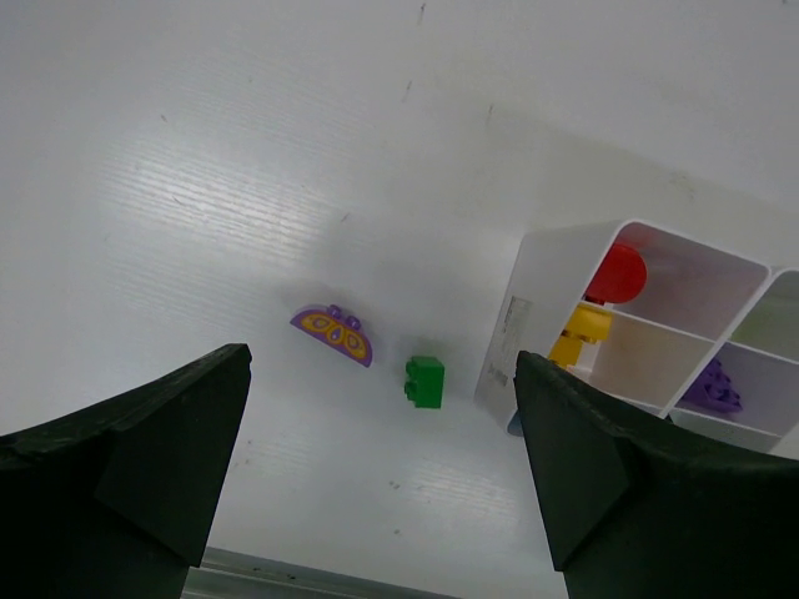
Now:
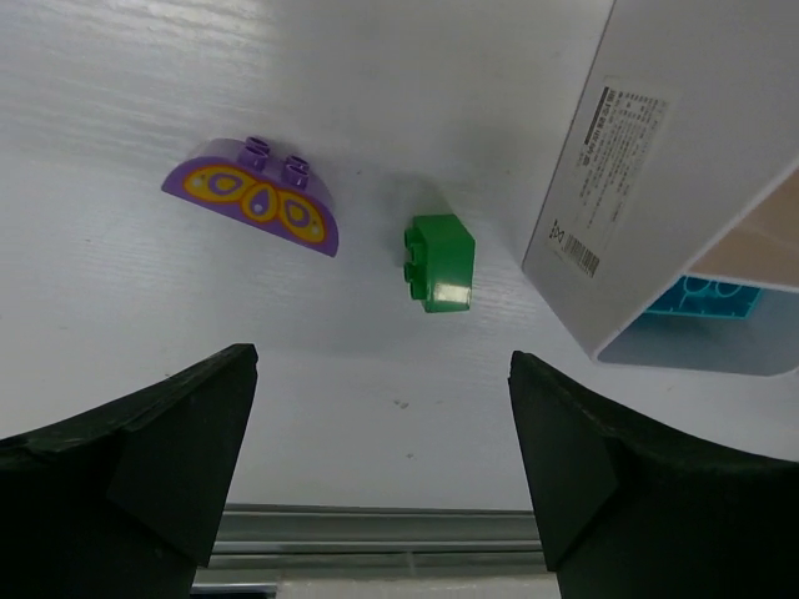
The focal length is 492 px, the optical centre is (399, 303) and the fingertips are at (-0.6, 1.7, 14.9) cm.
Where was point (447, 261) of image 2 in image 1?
[428, 378]
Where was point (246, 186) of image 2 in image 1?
[330, 325]
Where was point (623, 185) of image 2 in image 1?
[517, 341]
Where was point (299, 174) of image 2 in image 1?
[356, 322]
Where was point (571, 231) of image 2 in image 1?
[497, 367]
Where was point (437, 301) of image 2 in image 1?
[422, 400]
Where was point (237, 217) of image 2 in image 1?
[323, 340]
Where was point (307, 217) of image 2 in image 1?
[358, 344]
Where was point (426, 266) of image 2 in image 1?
[416, 380]
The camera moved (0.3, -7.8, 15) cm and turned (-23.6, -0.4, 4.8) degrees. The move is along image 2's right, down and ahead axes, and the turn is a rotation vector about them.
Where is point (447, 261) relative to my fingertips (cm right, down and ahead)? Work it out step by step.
In image 1: (428, 378)
Lens distortion: small
With the camera's turn undone = (428, 378) rotated by (23.6, 0.4, -4.8) degrees = (430, 169)
Parallax in y = 169 − 261 = -92 px
Pixels from centre = 169 − 303 = -134 px
Depth = (focal length × move down − pixels from centre × move ahead) / parallax = (492 × (-7.8) − (-134) × 15) / (-92) = (-3837.6 − (-2010)) / (-92) = -1827.6 / (-92) = 19.9 cm
Right of the camera = (x − centre x) × depth / focal length = (447 − 399) × 19.9 / 492 = 1.9 cm
Down from the camera = (y − centre y) × depth / focal length = (261 − 303) × 19.9 / 492 = -1.7 cm
From the fingertips = (right, down, depth) − fingertips = (1.9, -1.7, 19.9) − (-0.6, 1.7, 14.9) = (2.5, -3.4, 5.0) cm
Between the fingers? no
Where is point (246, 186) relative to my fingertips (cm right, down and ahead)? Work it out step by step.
In image 1: (330, 325)
Lens distortion: small
With the camera's turn undone = (330, 325) rotated by (23.6, 0.4, -4.8) degrees = (322, 120)
Parallax in x = 322 − 246 = 76 px
Pixels from centre = 322 − 399 = -77 px
Depth = (focal length × move right − pixels from centre × move ahead) / parallax = (492 × 0.3 − (-77) × 15) / 76 = (147.6 − (-1155)) / 76 = 1302.6 / 76 = 17.1 cm
Right of the camera = (x − centre x) × depth / focal length = (246 − 399) × 17.1 / 492 = -5.3 cm
Down from the camera = (y − centre y) × depth / focal length = (186 − 303) × 17.1 / 492 = -4.1 cm
From the fingertips = (right, down, depth) − fingertips = (-5.3, -4.1, 17.1) − (-0.6, 1.7, 14.9) = (-4.7, -5.8, 2.2) cm
Between the fingers? no
